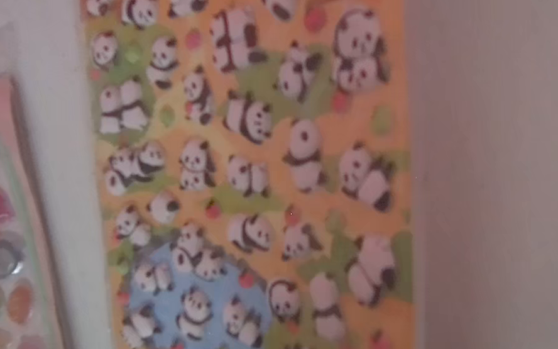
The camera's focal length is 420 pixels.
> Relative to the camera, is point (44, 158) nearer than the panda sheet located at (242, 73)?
no
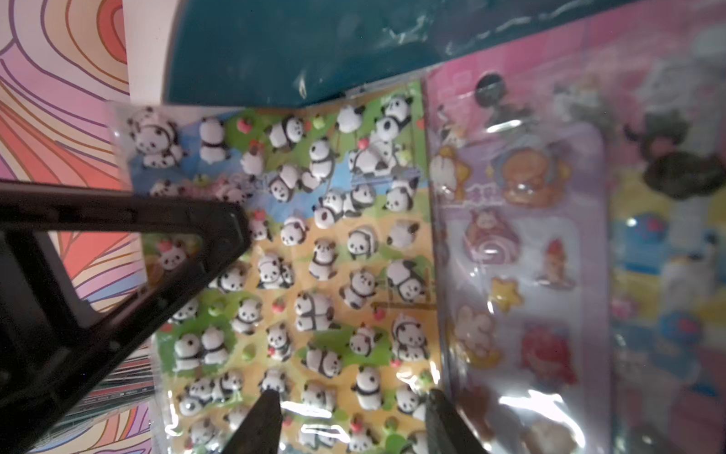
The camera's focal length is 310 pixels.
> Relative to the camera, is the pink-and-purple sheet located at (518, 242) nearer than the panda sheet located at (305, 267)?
yes
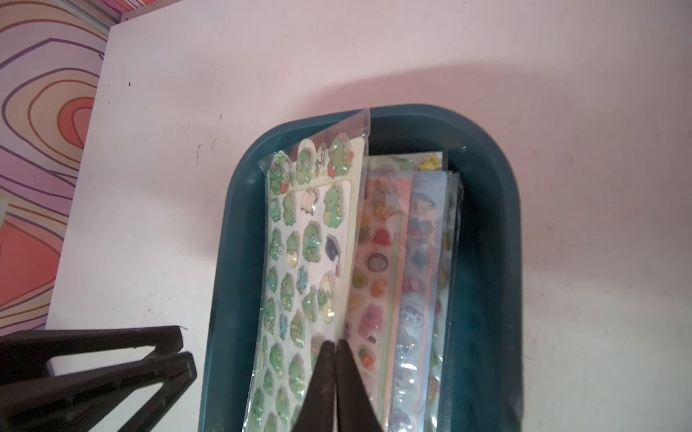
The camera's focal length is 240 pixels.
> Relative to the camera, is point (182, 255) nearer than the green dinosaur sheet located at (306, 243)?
no
